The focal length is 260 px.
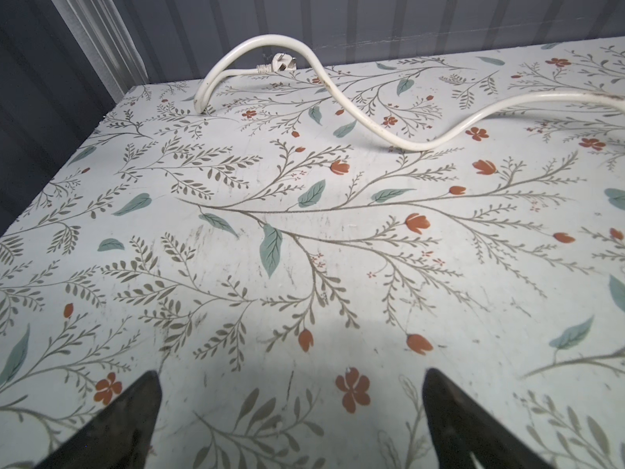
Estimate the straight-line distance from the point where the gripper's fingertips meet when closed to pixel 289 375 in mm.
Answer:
41

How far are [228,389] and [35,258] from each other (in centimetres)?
18.7

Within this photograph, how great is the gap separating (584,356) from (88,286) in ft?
0.921

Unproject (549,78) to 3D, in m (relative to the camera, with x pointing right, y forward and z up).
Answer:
(0.221, 0.268, 0.137)

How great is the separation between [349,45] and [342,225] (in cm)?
28.8

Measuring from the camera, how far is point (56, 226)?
20.2cm

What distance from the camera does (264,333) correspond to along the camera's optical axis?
0.474 ft

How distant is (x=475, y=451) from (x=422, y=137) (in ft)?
0.696

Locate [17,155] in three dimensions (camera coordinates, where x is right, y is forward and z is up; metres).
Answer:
(-0.302, 0.244, 0.075)

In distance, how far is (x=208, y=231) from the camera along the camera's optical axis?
0.619ft

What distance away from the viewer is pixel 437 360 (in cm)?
13.3

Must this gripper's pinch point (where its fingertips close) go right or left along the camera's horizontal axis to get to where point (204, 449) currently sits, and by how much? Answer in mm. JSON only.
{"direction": "left", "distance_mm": 41}

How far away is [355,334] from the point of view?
0.466 feet

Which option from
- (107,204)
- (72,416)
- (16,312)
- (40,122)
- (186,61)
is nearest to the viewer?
(72,416)

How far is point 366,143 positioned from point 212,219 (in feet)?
0.471

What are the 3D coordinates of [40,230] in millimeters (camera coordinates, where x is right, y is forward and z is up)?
(-227, 201, 4)

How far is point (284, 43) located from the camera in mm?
209

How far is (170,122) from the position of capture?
28.3cm

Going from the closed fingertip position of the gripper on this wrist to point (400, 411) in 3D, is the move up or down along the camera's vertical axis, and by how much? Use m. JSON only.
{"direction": "down", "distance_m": 0.023}

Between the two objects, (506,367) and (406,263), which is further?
(406,263)

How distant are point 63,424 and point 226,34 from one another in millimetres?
408

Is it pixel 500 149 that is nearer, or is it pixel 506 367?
pixel 506 367

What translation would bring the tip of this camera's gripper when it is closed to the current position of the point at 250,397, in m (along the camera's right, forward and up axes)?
(-0.022, 0.033, -0.024)

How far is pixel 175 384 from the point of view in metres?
0.131

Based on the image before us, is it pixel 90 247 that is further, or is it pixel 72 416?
pixel 90 247

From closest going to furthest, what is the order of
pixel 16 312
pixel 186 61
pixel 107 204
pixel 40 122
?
pixel 16 312 → pixel 107 204 → pixel 40 122 → pixel 186 61

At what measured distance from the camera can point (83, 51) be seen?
1.045 ft
